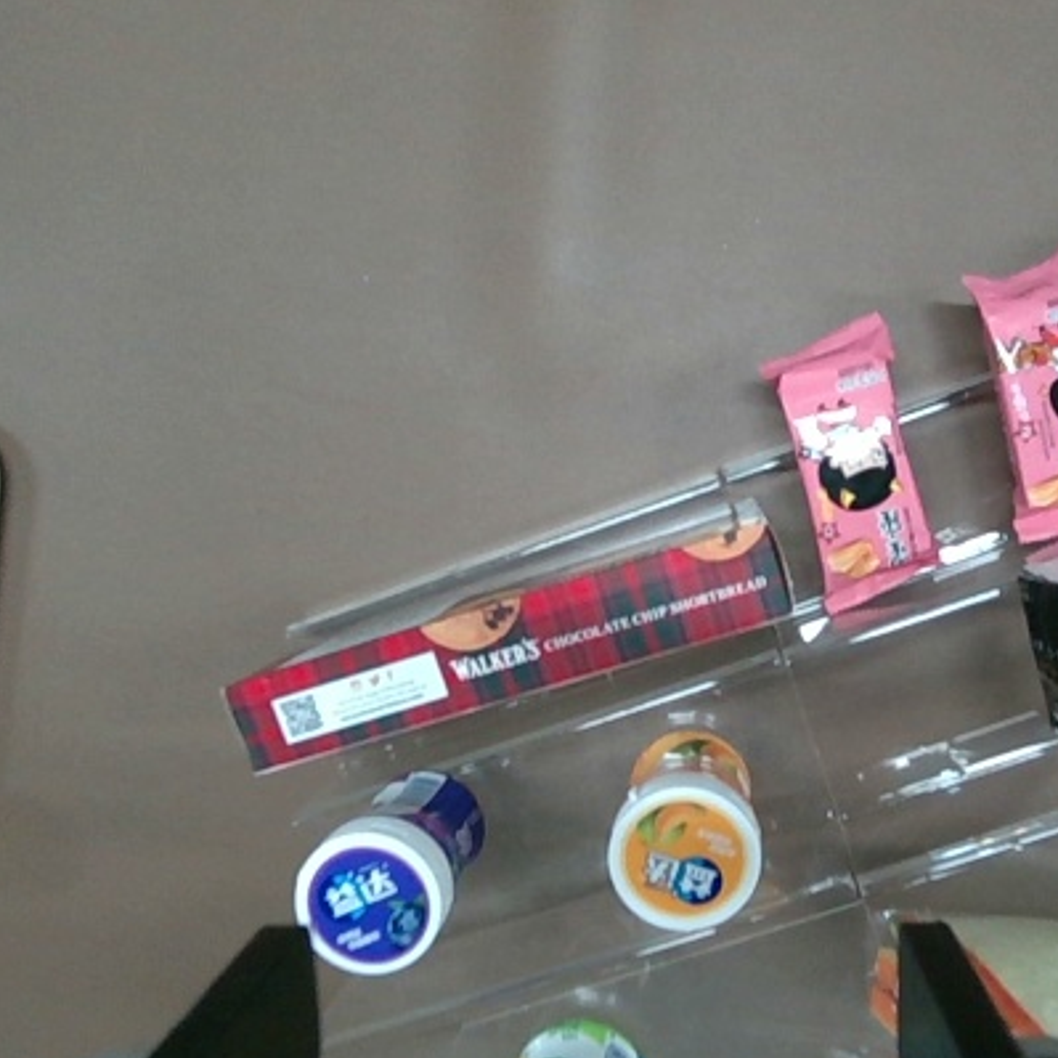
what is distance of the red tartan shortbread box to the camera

0.41m

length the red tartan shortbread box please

0.23m

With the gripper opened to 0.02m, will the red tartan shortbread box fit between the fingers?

no

